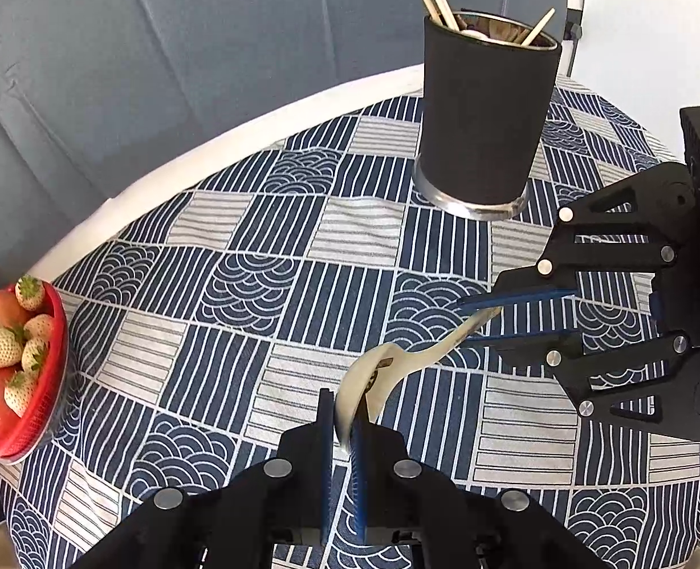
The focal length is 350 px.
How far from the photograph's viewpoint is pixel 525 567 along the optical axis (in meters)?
0.043

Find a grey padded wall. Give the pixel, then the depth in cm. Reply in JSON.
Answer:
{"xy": [168, 39], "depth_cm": 27.2}

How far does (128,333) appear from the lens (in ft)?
0.854

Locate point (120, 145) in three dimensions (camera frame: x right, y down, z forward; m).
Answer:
(-0.269, -0.173, 0.328)

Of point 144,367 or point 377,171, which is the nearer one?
point 144,367

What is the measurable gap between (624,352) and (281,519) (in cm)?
14.2

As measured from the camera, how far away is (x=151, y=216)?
1.097 feet

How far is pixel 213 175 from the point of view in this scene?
36.0 centimetres

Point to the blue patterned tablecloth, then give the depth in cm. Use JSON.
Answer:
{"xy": [236, 296], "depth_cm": 27.1}

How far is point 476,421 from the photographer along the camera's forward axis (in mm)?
202

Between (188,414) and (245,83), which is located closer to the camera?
(188,414)

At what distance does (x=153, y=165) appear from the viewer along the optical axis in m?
0.377

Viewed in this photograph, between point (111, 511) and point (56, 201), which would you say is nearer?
point (111, 511)

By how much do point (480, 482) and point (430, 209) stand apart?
0.742ft

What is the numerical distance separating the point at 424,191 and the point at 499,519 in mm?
291

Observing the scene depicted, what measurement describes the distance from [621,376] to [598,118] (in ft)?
1.426

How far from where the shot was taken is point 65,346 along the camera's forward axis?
8.04 inches

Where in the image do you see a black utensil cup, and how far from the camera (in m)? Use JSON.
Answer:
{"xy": [485, 125], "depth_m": 0.225}

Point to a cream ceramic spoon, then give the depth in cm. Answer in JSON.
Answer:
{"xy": [386, 367], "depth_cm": 13.7}

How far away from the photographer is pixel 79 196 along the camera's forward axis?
335 millimetres

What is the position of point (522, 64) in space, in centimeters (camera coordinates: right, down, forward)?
(11.3, -14.7, 17.7)
